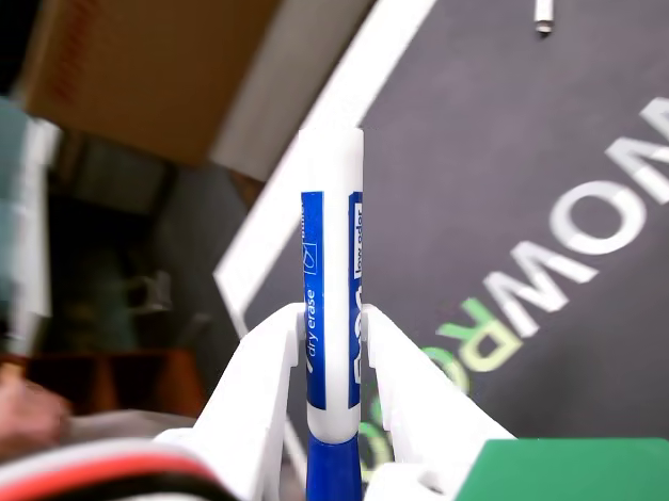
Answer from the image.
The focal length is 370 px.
Question: What's the distance to the spot at pixel (349, 90) from the camera position?
Answer: About 305 mm.

Question: Is the spot at pixel (638, 277) nearer to the point the photo was taken from than the spot at pixel (473, 342)? Write 1 for yes and 0 for no.
Answer: 1

Question: The spot at pixel (496, 57) or the spot at pixel (590, 368), which one's closer?
Answer: The spot at pixel (590, 368).

Question: Between the spot at pixel (624, 419) and the spot at pixel (632, 226), what's the distance?
Answer: About 85 mm.

Question: What depth does the camera see the spot at pixel (624, 419) at?
Answer: About 159 mm.

Question: Give the depth of the spot at pixel (632, 226) relative to the camera.
Answer: About 168 mm.

Question: How far are the spot at pixel (496, 57) and the spot at pixel (590, 368) from each other?
Answer: About 178 mm.

